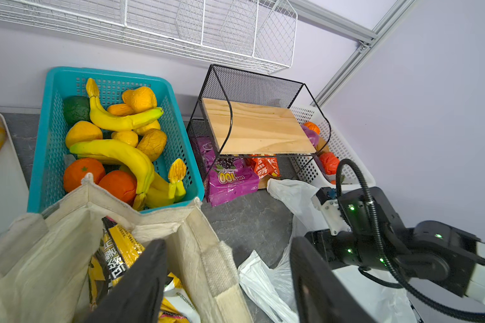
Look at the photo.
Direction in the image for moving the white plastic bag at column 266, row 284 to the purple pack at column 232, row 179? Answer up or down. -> up
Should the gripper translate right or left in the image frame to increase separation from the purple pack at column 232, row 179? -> left
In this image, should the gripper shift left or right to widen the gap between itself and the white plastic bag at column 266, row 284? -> left
